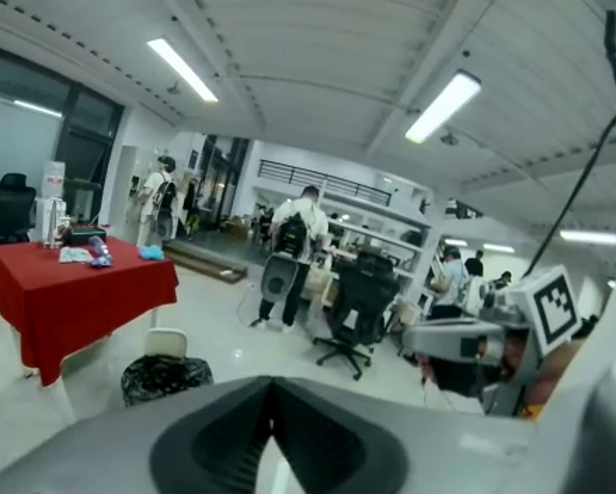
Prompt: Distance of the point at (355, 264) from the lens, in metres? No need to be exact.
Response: Its depth is about 1.82 m.

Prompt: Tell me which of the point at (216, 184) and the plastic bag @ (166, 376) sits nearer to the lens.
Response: Should be the plastic bag @ (166, 376).

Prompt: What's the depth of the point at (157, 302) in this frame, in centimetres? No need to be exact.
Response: Maybe 98 cm.

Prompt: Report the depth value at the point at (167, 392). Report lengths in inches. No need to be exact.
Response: The point at (167, 392) sits about 24 in away.

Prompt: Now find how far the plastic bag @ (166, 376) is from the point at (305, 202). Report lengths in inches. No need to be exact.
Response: I'd say 73 in.

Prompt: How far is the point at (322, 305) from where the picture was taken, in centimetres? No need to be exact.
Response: The point at (322, 305) sits about 248 cm away.

